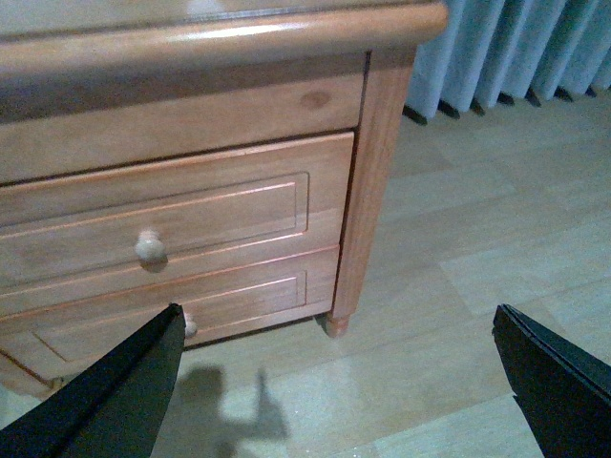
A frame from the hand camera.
Width across the knob @ (149, 248), please. 0.023m.
How far would I have to move to get from the knob @ (149, 248) to the drawer @ (239, 207) in a straight line? 0.085m.
